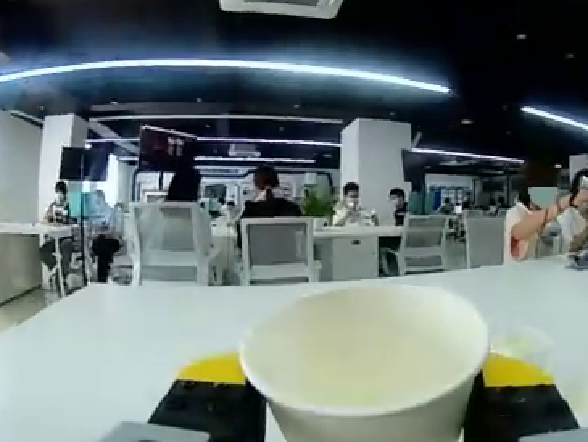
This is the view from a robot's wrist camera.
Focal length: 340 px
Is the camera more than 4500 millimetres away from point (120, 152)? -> yes
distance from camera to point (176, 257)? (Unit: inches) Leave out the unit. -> 76.2
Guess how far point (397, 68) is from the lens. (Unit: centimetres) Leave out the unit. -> 359.3
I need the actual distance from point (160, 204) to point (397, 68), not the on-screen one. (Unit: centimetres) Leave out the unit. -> 311.5
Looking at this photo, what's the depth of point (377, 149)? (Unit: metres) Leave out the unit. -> 5.659
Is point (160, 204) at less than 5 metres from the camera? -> yes
